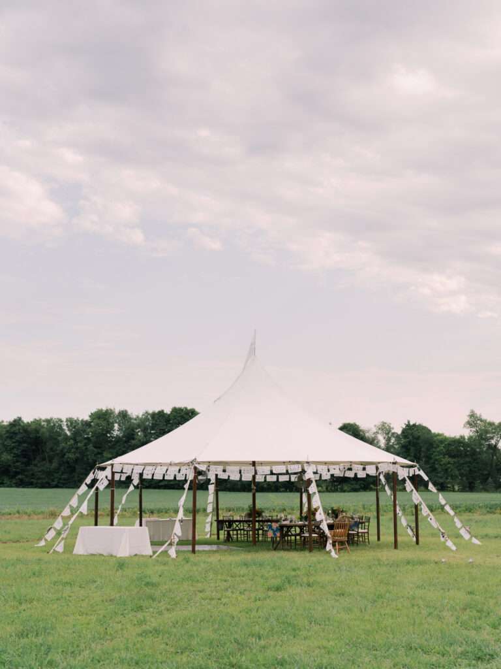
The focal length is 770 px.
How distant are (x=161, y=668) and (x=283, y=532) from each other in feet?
34.3

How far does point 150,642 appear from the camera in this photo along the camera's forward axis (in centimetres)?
775

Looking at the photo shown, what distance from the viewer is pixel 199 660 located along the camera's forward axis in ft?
23.2

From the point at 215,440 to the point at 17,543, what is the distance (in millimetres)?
6161

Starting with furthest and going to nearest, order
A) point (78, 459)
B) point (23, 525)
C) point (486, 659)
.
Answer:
point (78, 459), point (23, 525), point (486, 659)

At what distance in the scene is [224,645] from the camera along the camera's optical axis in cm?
762

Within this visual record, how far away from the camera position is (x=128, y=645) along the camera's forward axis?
25.0ft

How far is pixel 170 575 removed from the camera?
12031mm

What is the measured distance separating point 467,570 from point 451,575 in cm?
75

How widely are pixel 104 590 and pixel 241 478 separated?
21.4ft

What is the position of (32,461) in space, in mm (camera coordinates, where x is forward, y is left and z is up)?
(76000, 21543, -12526)

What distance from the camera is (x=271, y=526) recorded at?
17125 millimetres

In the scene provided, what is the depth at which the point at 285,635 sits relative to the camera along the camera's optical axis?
7.96 m

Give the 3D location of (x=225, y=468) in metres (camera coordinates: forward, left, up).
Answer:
(16.75, 0.55, -2.90)

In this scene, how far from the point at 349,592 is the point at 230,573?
2522 mm

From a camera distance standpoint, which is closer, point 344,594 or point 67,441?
point 344,594

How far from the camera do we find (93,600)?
991cm

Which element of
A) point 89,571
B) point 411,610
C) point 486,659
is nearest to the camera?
point 486,659

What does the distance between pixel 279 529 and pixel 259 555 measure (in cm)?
191

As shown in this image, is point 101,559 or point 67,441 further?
point 67,441

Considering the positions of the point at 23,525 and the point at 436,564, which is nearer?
the point at 436,564

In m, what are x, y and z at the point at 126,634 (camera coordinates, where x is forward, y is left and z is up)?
(8.08, 1.30, -3.15)

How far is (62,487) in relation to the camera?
71375 mm
